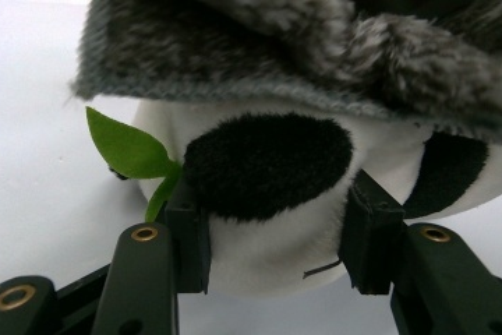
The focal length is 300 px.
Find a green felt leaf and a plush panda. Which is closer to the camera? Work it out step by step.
Green felt leaf: pixel (134, 152), depth ≈ 9.6 cm
Plush panda: pixel (300, 92), depth ≈ 7.4 cm
Comparison: 7.4 < 9.6
Closer: plush panda
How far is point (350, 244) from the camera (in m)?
0.083
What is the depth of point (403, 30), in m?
0.070
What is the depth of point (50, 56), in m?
0.217
